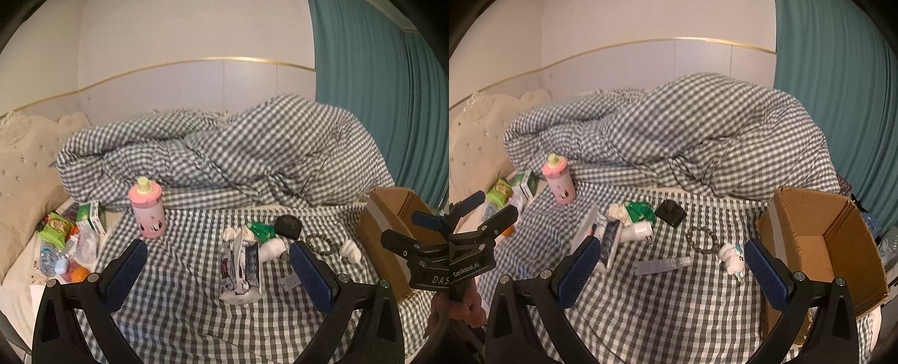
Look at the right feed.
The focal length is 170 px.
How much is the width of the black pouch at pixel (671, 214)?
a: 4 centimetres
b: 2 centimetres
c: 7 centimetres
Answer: c: 7 centimetres
